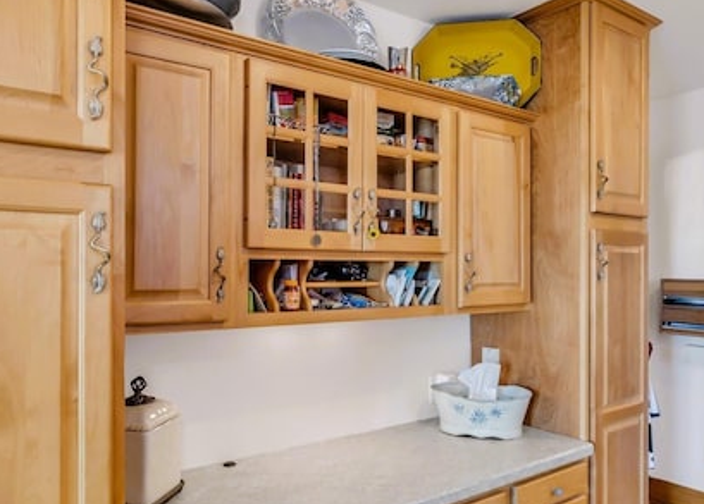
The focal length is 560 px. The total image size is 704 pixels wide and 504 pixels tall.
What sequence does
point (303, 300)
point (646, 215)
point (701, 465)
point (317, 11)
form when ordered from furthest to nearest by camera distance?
1. point (701, 465)
2. point (646, 215)
3. point (317, 11)
4. point (303, 300)

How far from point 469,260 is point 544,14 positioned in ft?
3.32

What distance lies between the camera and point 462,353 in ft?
8.13

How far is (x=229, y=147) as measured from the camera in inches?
58.1

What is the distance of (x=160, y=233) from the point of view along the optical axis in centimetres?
134

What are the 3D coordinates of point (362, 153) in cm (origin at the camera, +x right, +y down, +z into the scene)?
(2, -30, 177)

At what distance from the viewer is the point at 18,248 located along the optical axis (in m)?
0.86

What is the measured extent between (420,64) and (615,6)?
2.36 ft

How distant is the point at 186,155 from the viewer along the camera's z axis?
4.61 ft

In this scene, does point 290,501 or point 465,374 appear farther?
point 465,374

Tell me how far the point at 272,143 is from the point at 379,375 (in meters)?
1.03

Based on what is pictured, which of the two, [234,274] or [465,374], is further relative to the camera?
[465,374]

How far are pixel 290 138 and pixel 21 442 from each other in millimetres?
1071

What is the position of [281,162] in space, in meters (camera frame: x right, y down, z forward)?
(-0.21, -0.26, 1.64)

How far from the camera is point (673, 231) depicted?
3446 millimetres

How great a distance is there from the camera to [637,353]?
2.39m

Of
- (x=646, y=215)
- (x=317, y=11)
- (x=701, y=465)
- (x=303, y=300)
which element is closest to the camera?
(x=303, y=300)

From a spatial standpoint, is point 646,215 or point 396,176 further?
point 646,215

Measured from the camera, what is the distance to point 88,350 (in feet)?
3.00

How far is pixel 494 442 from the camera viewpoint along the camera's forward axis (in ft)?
6.77

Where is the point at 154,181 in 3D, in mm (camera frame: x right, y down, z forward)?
(-490, -172, 1343)

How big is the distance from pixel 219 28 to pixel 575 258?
1.49 m

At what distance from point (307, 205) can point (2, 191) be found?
0.89 m
